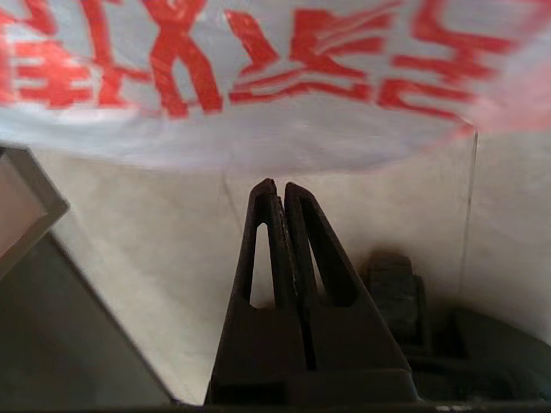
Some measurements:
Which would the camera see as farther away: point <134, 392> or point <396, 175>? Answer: Point <134, 392>.
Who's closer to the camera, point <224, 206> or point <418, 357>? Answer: Point <418, 357>.
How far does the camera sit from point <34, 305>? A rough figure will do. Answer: 24 inches.
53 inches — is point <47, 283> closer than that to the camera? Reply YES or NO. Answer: YES.
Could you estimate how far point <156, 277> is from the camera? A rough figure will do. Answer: 27 inches.
